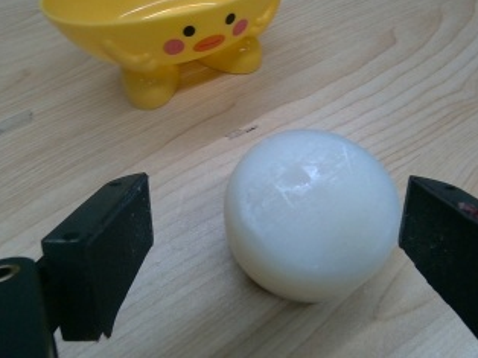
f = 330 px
What horizontal direction, left or right, takes the ball to the bowl located at (160, 28) in this picture?
(a) left
(b) right
a
Is the measured width of the ball below 4.3 inches?
(a) No
(b) Yes
b
To reach the ball in this image, which way should the bowl located at (160, 28) go vertically?
(a) up
(b) down
b
